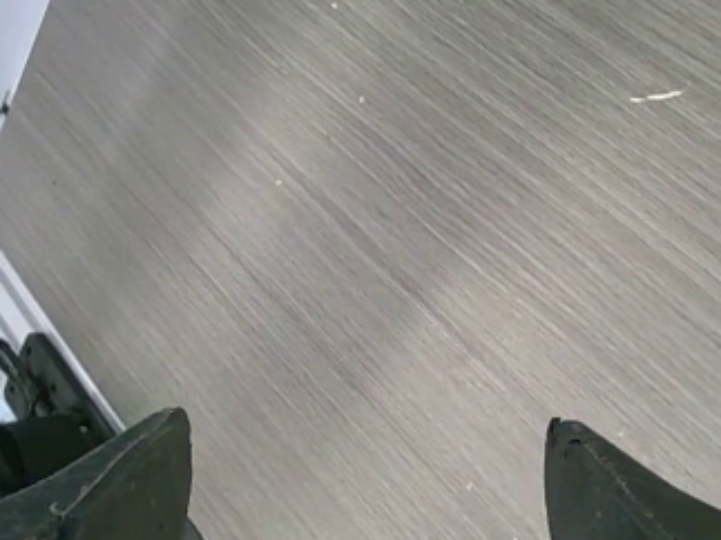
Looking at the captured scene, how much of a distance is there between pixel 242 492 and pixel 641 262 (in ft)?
0.934

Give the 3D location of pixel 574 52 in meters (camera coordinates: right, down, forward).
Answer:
(0.096, -0.097, 0.397)

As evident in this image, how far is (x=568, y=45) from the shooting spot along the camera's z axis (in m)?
0.400

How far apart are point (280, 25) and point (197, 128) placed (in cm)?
8.7

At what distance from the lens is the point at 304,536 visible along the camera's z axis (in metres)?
0.500

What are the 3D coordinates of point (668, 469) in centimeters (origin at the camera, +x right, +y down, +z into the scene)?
(13.3, 8.6, 36.9)

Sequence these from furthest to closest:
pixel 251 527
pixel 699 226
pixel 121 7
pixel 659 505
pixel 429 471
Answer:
pixel 121 7
pixel 251 527
pixel 429 471
pixel 699 226
pixel 659 505

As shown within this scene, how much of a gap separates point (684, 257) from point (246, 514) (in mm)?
305

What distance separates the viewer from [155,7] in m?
0.577

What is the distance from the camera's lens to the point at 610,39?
1.269ft

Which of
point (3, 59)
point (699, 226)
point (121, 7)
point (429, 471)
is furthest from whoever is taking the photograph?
point (3, 59)

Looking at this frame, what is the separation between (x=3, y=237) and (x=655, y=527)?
683 mm

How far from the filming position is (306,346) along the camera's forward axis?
497mm

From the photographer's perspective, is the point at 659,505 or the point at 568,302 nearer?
the point at 659,505

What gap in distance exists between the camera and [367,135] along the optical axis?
0.471m

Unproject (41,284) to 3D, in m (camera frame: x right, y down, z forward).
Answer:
(-0.241, 0.012, 0.663)

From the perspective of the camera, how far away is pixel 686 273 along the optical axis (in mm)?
366

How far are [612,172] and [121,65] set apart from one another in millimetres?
358

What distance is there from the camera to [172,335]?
57.0 cm

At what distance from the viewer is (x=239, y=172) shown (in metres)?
0.530

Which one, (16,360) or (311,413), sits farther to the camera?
(16,360)

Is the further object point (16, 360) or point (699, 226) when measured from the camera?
point (16, 360)

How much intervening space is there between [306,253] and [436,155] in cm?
9.9
